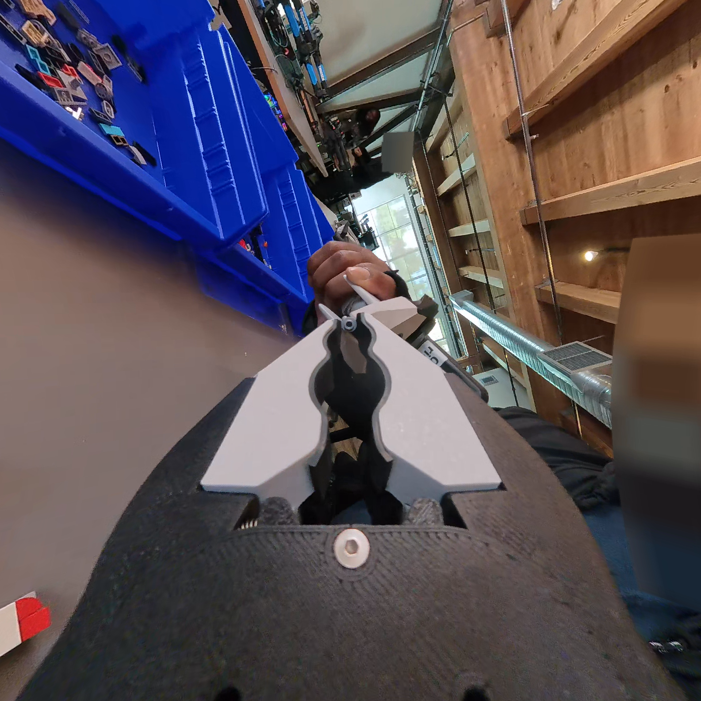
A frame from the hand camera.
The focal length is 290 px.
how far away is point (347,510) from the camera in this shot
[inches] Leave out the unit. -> 14.0
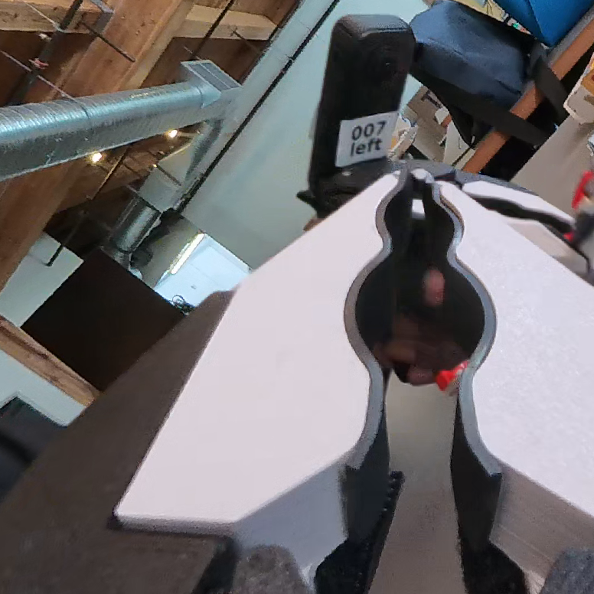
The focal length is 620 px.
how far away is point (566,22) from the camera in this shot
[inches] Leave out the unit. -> 44.0
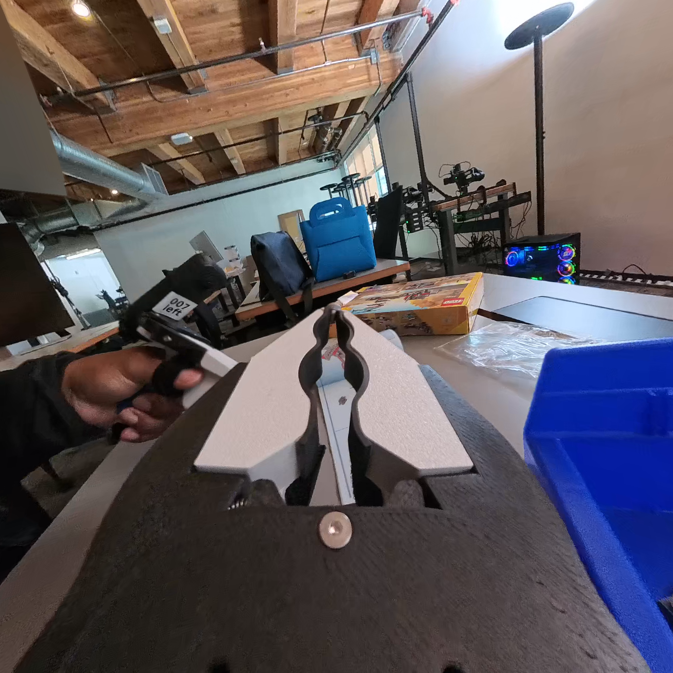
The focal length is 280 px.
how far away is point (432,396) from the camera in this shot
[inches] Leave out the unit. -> 3.3
